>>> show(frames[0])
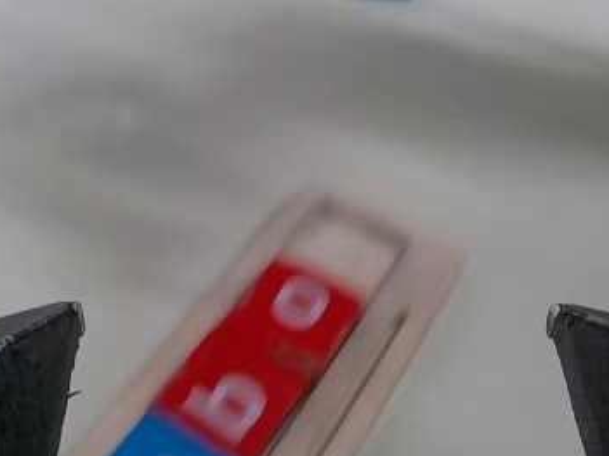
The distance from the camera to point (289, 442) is 18 cm.
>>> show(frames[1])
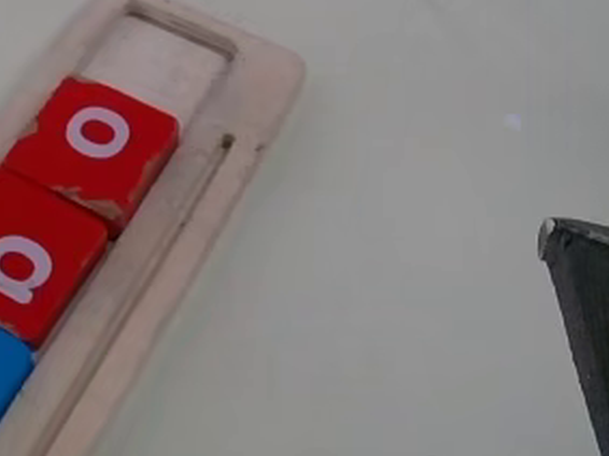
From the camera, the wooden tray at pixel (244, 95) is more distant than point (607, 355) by 11 cm.
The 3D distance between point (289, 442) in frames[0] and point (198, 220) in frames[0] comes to 8 cm.
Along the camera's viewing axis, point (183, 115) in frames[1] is 20 cm out.
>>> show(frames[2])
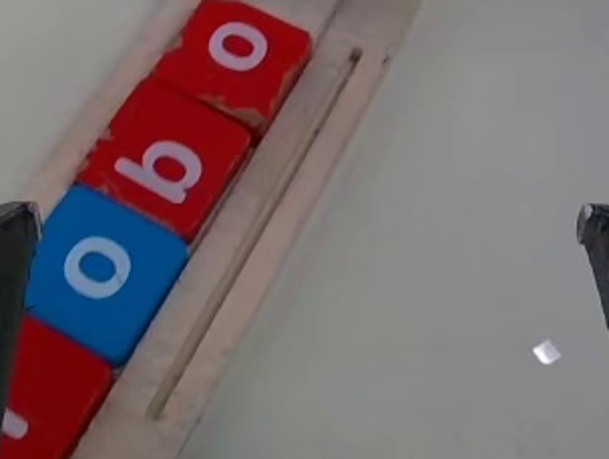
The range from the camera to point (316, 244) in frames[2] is 19 cm.
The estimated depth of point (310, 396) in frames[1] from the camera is 18 cm.
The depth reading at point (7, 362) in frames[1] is 17 cm.
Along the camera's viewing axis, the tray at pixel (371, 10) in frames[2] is 21 cm out.
